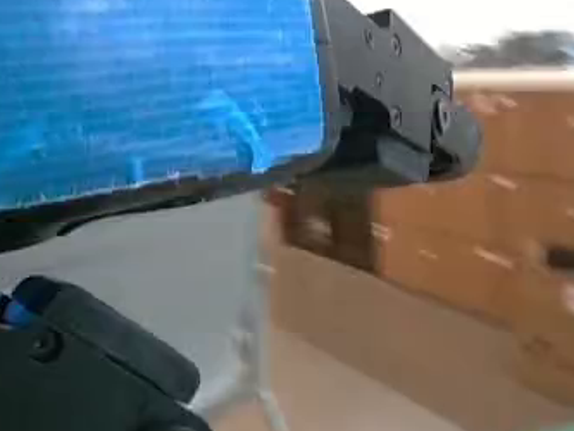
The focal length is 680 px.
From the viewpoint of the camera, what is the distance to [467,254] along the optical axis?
2.308m

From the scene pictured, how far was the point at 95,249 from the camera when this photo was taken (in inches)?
34.91

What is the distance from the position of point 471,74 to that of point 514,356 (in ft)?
3.115

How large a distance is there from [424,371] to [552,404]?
0.406m

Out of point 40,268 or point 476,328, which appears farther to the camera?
point 476,328

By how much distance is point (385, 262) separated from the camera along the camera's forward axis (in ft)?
8.937

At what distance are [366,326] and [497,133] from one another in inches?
32.28

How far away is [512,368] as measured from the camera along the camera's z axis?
1982 mm

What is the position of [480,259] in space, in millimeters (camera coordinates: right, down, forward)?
(653, 150, 2258)

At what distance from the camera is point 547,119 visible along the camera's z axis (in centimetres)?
195.5

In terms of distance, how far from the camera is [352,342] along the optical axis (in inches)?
91.02

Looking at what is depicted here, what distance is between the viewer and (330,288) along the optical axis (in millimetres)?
2888

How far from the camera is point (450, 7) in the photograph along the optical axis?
252.5cm

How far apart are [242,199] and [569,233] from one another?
1266mm

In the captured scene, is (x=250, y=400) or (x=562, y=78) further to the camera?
(x=562, y=78)

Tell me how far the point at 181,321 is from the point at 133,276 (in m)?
0.115

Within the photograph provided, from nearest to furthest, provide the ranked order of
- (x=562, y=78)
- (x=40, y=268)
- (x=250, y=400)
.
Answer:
(x=40, y=268), (x=250, y=400), (x=562, y=78)

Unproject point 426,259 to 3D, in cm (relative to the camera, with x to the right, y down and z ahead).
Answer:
(52.2, 16.6, 250.6)

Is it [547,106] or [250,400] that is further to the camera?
[547,106]

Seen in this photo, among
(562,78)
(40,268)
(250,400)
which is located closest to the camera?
(40,268)

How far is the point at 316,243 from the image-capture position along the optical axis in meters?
3.145

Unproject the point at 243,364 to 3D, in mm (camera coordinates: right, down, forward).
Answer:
(-71, 249, 1113)

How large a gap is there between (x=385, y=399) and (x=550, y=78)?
1.027 metres
